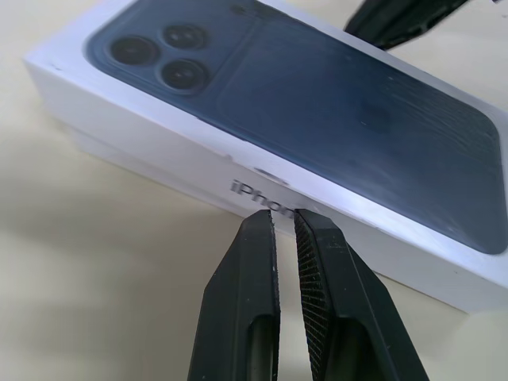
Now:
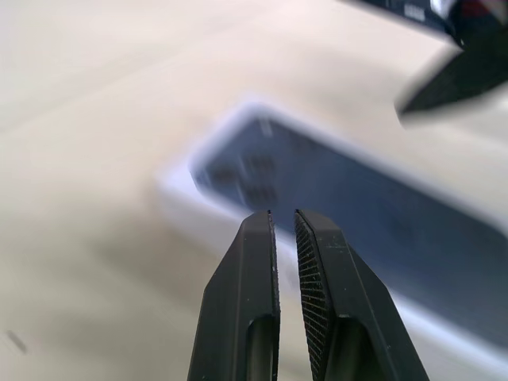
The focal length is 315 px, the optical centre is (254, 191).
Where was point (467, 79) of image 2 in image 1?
out of view
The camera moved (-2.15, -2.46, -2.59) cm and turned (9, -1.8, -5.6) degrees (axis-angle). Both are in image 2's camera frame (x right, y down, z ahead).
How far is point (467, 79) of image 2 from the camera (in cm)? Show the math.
In image 1: out of view, so can't triangulate
Depth by eye ≈ 14.1 cm
